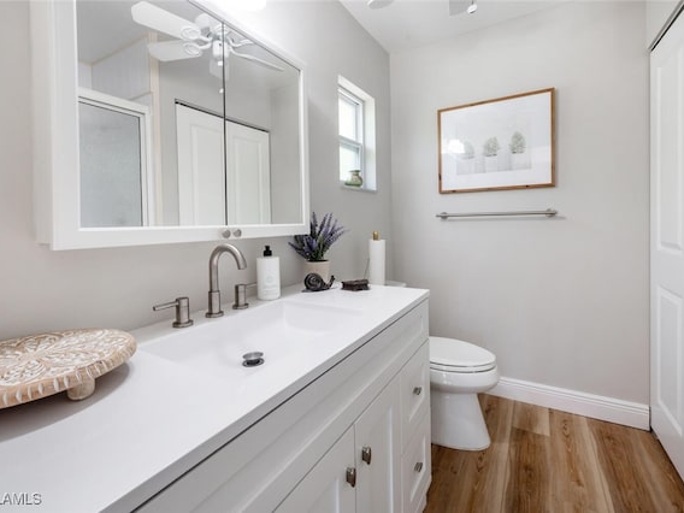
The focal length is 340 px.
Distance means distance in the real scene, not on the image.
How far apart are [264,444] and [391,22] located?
94.8 inches

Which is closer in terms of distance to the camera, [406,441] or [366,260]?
[406,441]

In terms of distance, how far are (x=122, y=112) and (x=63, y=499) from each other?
33.0 inches

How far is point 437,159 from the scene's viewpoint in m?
2.37

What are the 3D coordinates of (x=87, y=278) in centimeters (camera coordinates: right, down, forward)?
(-63, 6, 84)

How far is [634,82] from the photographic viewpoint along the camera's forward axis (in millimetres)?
1793

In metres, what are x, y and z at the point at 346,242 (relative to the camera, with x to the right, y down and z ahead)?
(0.02, -0.08, 1.99)

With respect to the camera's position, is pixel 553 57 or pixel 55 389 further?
pixel 553 57

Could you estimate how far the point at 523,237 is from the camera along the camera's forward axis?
2.12 m

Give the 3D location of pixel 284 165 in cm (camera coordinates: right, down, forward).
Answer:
(-24, -38, 143)

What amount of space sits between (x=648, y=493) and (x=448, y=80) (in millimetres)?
2439

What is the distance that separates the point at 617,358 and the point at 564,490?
0.88m

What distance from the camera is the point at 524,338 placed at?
215cm

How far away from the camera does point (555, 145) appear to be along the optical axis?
199 cm

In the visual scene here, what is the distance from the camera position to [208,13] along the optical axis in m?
1.08

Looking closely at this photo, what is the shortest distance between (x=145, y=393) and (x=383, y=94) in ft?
7.91

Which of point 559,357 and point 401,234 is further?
point 401,234

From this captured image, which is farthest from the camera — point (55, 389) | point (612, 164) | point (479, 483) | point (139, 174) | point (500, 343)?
point (500, 343)

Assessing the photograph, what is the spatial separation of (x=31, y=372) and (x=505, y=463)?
186cm

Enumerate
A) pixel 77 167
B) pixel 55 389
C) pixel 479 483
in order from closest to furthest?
pixel 55 389
pixel 77 167
pixel 479 483

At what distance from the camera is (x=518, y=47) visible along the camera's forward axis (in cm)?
208

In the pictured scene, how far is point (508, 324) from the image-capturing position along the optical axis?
2195 millimetres

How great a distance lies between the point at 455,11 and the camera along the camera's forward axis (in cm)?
166
